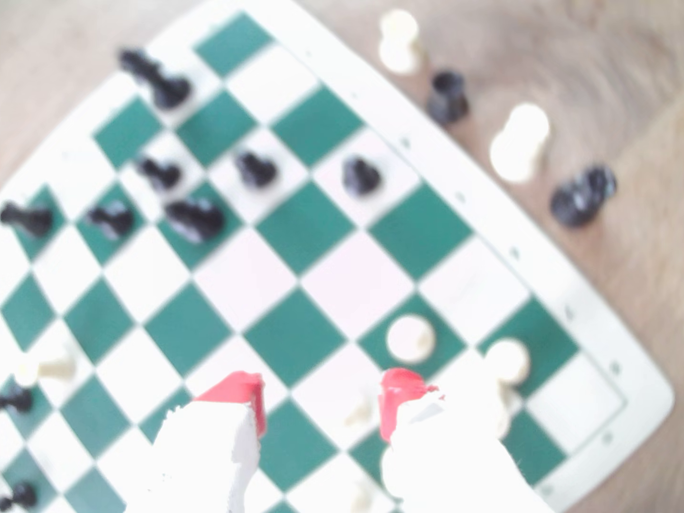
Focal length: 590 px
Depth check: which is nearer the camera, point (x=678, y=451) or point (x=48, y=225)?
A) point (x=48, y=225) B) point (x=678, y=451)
B) point (x=678, y=451)
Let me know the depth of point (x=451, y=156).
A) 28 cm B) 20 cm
A) 28 cm
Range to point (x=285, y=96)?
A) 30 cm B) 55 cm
A) 30 cm
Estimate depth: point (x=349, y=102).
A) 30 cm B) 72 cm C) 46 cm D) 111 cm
A) 30 cm
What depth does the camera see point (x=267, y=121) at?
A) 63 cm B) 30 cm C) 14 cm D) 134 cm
B) 30 cm
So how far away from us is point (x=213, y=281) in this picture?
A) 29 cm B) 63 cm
A) 29 cm
